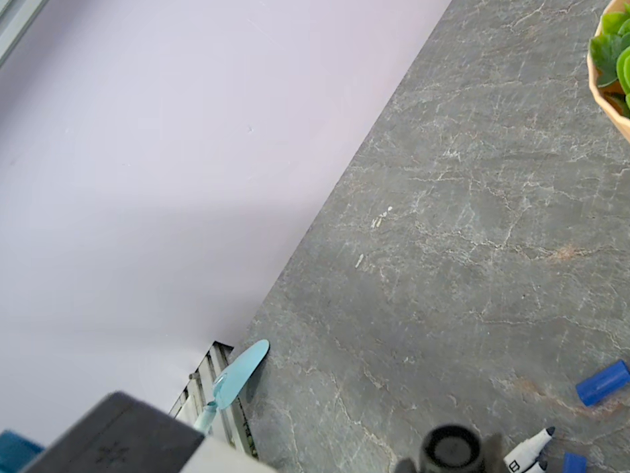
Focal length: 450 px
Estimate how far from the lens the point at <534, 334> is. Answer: 30.9 centimetres.
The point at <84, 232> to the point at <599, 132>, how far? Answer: 61.7 centimetres.
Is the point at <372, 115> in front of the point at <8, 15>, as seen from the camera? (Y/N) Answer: N.
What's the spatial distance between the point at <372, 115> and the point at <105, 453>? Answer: 64.1 centimetres.
